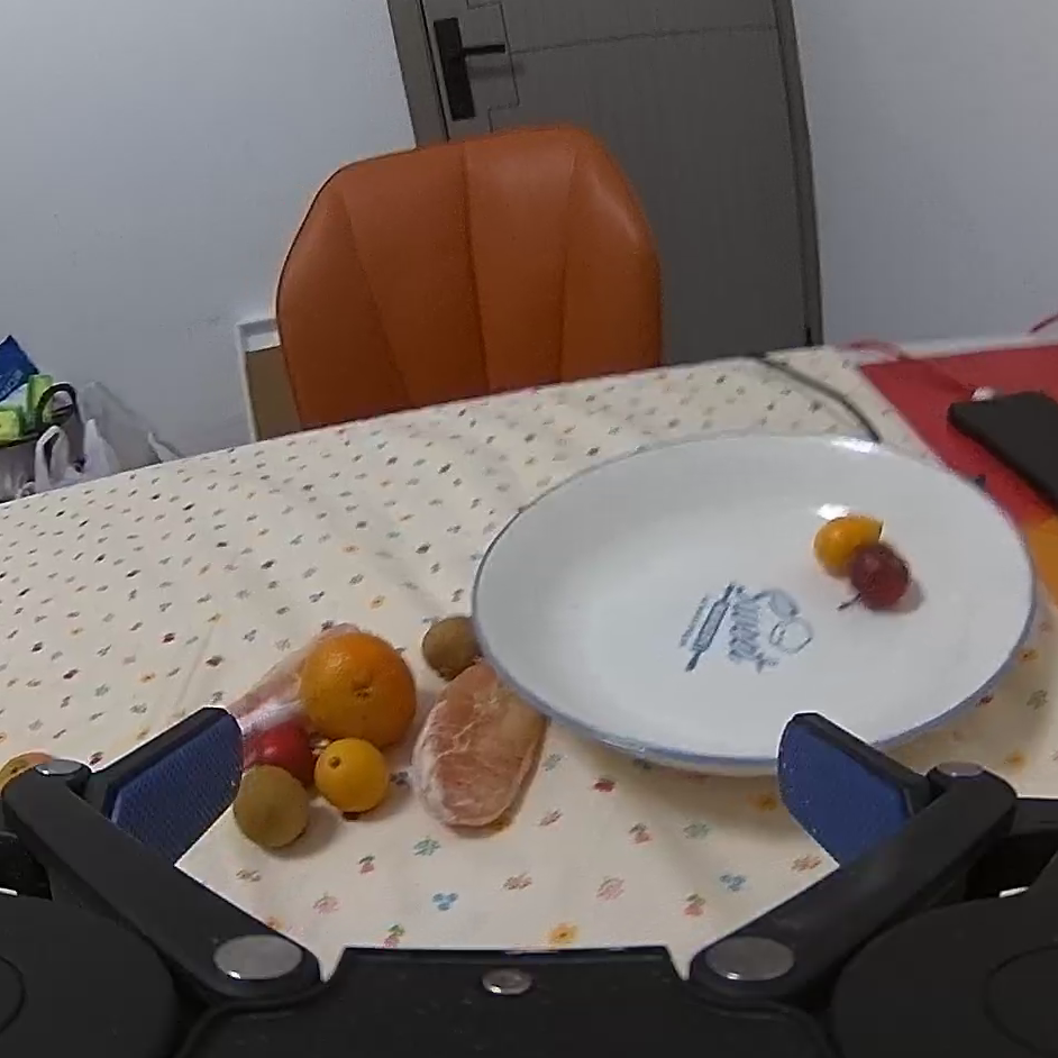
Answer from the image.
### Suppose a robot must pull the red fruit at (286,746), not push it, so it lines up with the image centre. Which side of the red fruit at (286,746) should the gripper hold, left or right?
Right

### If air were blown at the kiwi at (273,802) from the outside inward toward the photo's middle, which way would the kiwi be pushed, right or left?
Right

